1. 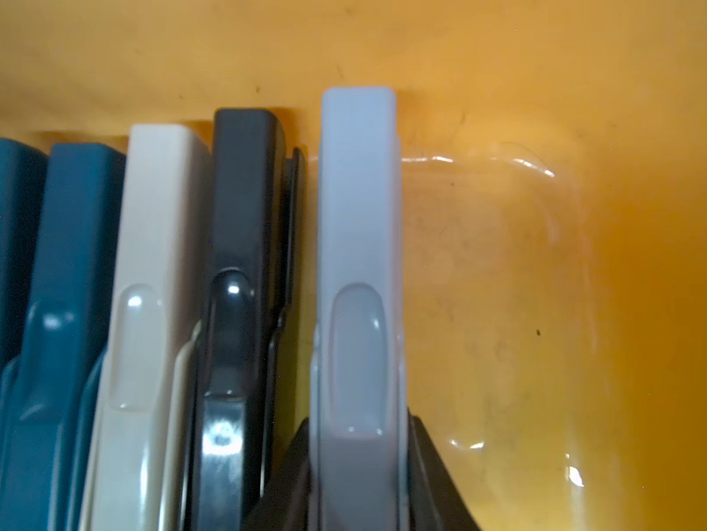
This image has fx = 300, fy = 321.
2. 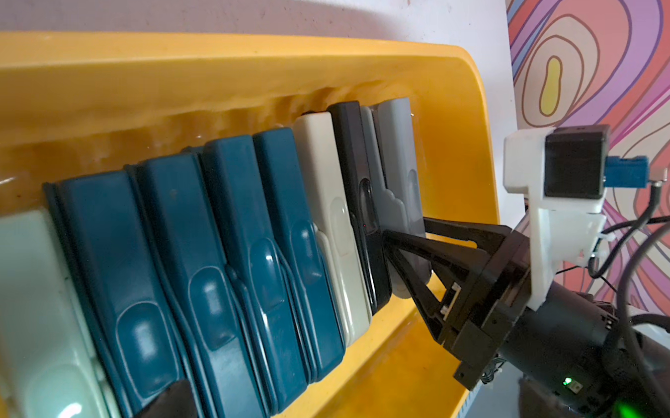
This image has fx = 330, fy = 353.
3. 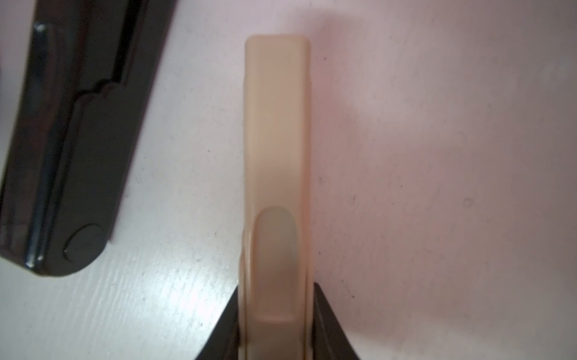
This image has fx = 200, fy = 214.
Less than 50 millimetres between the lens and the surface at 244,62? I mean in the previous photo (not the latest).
Nope
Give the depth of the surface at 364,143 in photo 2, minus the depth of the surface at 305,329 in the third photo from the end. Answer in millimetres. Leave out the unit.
92
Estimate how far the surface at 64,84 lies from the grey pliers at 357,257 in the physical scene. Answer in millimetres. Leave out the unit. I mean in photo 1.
117
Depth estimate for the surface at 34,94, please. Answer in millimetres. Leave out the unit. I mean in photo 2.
96
